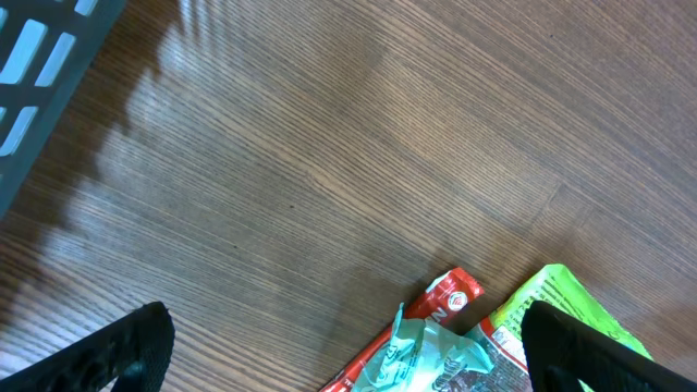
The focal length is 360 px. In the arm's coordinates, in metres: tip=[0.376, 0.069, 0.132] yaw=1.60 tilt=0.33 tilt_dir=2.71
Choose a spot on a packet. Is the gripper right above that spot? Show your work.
Packet: pixel (453, 289)
Where the gripper would land: (315, 211)
Error right in the picture ≈ 0.095 m
Error up in the picture ≈ -0.056 m
Picture right, in the arm's axes = (cos(yaw), sin(yaw)) = (cos(1.60), sin(1.60)) = (-0.029, 1.000)
Picture up, in the arm's axes = (-sin(yaw), cos(yaw)) = (-1.000, -0.029)
Move = error right × picture right + error up × picture up = 0.095 × (-0.029, 1.000) + (-0.056) × (-1.000, -0.029) = (0.053, 0.097) m
Target = tip + move = (0.376, 0.069) + (0.053, 0.097) = (0.429, 0.166) m
Distance to move = √(0.053² + 0.097²) = 0.111 m
Lined up (within 0.02 m)? 0.111 ≥ 0.02, so no
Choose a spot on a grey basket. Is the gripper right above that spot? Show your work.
Grey basket: pixel (54, 31)
Where the gripper would land: (315, 211)
Error right in the picture ≈ -0.108 m
Error up in the picture ≈ 0.091 m
Picture right, in the arm's axes = (cos(yaw), sin(yaw)) = (cos(1.60), sin(1.60)) = (-0.029, 1.000)
Picture up, in the arm's axes = (-sin(yaw), cos(yaw)) = (-1.000, -0.029)
Move = error right × picture right + error up × picture up = -0.108 × (-0.029, 1.000) + 0.091 × (-1.000, -0.029) = (-0.088, -0.111) m
Target = tip + move = (0.376, 0.069) + (-0.088, -0.111) = (0.288, -0.042) m
Distance to move = √((-0.088)² + (-0.111)²) = 0.142 m
Lined up (within 0.02 m)? 0.142 ≥ 0.02, so no
